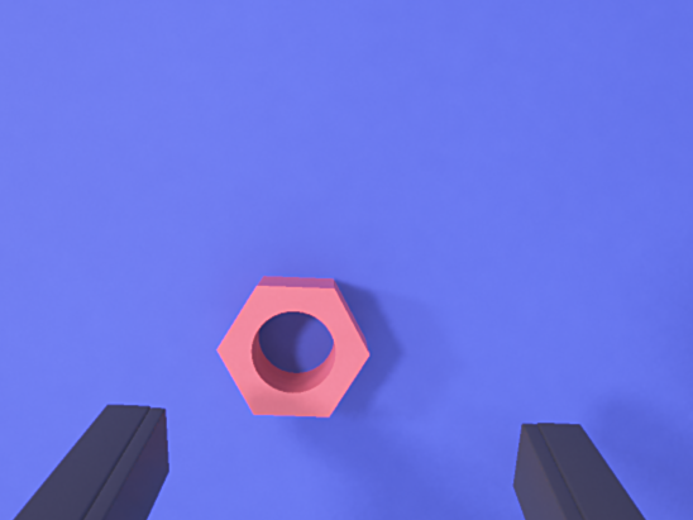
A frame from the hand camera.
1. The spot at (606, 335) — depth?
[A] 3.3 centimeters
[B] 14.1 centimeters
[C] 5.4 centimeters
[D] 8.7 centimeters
[B] 14.1 centimeters
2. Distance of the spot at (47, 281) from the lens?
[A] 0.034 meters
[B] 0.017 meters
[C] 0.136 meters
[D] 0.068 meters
[C] 0.136 meters
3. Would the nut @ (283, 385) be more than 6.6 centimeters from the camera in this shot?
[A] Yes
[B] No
[A] Yes
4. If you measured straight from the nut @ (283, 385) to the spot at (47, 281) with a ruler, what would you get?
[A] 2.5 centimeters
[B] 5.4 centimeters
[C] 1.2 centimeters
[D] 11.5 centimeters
[B] 5.4 centimeters
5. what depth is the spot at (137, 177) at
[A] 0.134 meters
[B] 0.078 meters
[A] 0.134 meters
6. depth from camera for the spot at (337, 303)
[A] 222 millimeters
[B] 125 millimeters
[B] 125 millimeters
